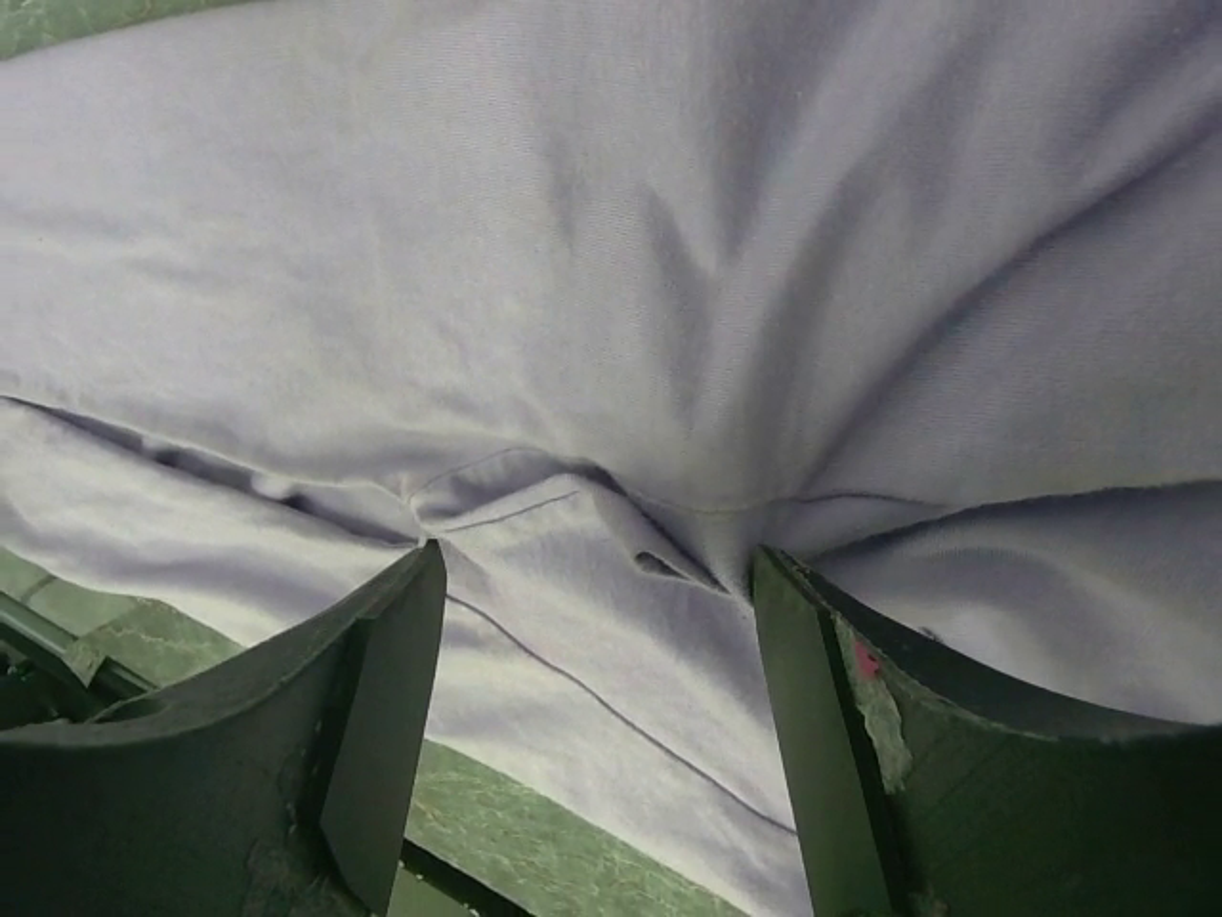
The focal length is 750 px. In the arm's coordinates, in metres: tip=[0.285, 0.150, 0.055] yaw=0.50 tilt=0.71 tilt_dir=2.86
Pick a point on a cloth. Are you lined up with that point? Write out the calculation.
Cloth: at (604, 297)
Spot straight below the gripper: (680, 495)
Gap right in the picture ≈ -0.021 m
Gap up in the picture ≈ 0.046 m
Picture right, in the arm's axes = (cos(yaw), sin(yaw)) = (cos(0.50), sin(0.50)) = (0.878, 0.479)
Picture up, in the arm's axes = (-sin(yaw), cos(yaw)) = (-0.479, 0.878)
Move = gap right · picture right + gap up · picture up = -0.021 · (0.878, 0.479) + 0.046 · (-0.479, 0.878) = (-0.040, 0.030) m
Target = tip + move = (0.285, 0.150) + (-0.040, 0.030) = (0.245, 0.180) m
Distance to move = √((-0.040)² + 0.030²) = 0.050 m
Lined up (within 0.02 m)? 0.050 ≥ 0.02, so no
